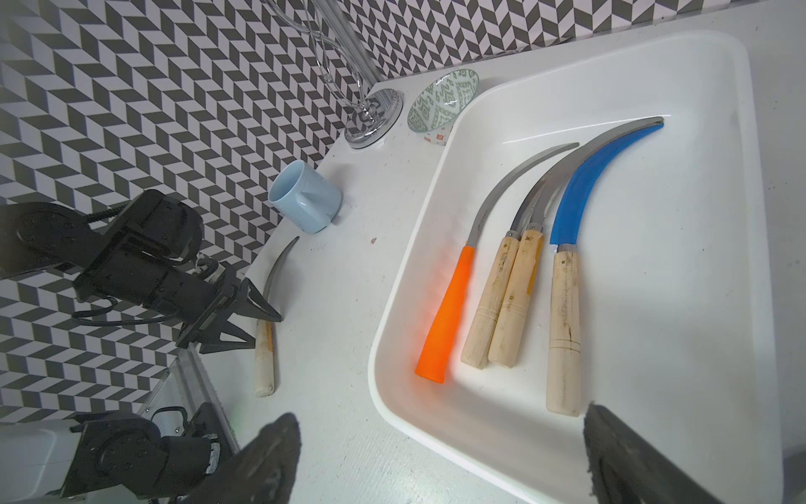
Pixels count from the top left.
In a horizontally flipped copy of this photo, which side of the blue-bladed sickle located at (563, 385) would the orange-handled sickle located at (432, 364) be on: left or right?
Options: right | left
right
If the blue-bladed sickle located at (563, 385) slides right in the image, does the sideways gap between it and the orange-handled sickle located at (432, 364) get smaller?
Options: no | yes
no
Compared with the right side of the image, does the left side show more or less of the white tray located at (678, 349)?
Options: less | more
less
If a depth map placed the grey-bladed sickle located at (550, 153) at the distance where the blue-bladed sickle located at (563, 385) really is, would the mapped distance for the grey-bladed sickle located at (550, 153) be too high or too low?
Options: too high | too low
too low
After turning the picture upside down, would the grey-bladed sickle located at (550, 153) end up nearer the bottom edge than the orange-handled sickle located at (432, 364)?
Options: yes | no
yes
